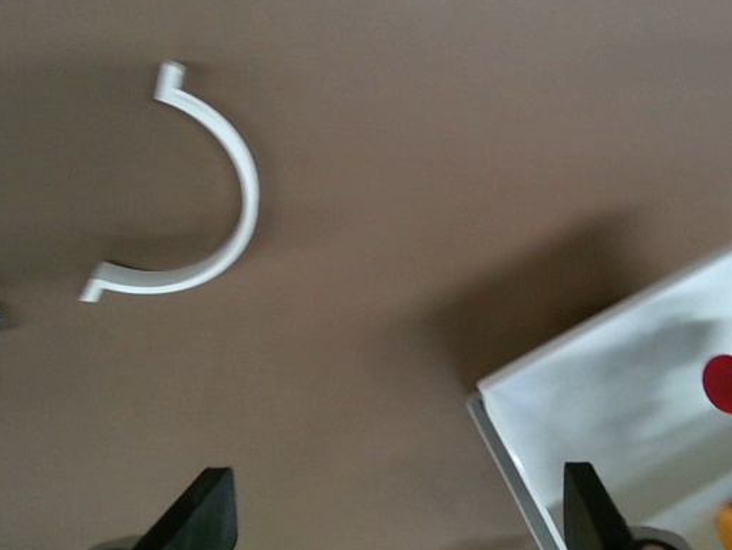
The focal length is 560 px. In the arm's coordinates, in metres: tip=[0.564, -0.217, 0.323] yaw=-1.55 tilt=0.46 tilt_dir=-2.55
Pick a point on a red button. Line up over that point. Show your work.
Red button: pixel (731, 381)
Where the gripper would land: (317, 165)
Gap right in the picture ≈ 0.264 m
Gap up in the picture ≈ -0.130 m
Picture right, in the arm's axes = (cos(yaw), sin(yaw)) = (cos(-1.55), sin(-1.55)) = (0.021, -1.000)
Picture up, in the arm's axes = (-sin(yaw), cos(yaw)) = (1.000, 0.021)
Move = gap right × picture right + gap up × picture up = 0.264 × (0.021, -1.000) + (-0.130) × (1.000, 0.021) = (-0.124, -0.267) m
Target = tip + move = (0.564, -0.217) + (-0.124, -0.267) = (0.440, -0.484) m
Length of the move = √((-0.124)² + (-0.267)²) = 0.294 m
Already lined up (within 0.02 m)? 0.294 ≥ 0.02, so no
